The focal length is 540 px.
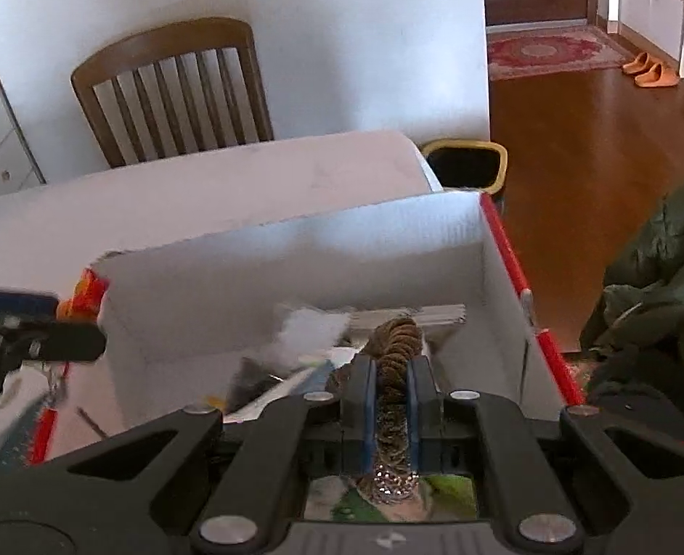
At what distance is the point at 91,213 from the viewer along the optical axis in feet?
2.015

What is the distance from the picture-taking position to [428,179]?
1.780 feet

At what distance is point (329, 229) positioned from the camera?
1.160 feet

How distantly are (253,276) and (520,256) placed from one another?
50.01 inches

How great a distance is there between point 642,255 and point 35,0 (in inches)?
55.96

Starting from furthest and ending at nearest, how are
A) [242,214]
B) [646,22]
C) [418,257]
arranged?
[646,22], [242,214], [418,257]

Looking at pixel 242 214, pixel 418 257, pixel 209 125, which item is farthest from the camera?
pixel 209 125

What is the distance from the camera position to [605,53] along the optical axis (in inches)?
92.81

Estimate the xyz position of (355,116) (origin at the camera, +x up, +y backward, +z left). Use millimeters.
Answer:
(419, -1375, -32)

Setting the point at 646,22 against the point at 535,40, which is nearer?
the point at 646,22

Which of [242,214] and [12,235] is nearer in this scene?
[242,214]

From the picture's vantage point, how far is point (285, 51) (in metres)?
1.244

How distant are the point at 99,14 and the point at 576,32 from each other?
2.479m

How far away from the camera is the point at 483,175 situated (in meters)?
1.350

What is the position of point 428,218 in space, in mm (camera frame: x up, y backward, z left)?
(38, -352, -57)

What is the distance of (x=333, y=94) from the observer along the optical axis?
52.43 inches

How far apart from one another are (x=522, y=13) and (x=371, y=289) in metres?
2.854

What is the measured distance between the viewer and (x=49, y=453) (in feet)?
0.843

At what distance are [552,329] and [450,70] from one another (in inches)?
28.13

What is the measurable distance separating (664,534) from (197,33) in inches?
48.49

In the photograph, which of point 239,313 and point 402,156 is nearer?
point 239,313

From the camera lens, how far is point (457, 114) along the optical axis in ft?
4.534

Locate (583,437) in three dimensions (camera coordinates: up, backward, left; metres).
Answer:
(-0.026, -0.077, -0.037)
